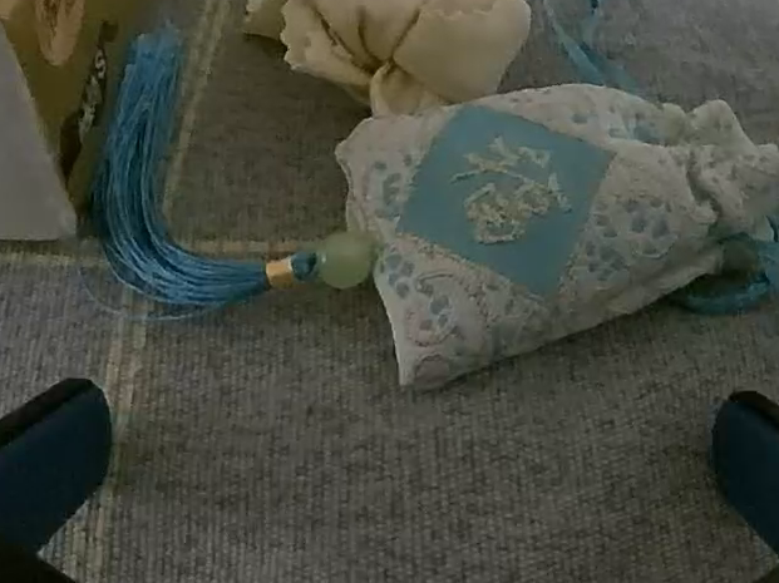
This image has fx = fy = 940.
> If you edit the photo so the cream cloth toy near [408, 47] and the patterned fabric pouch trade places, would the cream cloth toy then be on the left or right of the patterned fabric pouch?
Right
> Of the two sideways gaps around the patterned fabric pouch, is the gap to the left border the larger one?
Yes
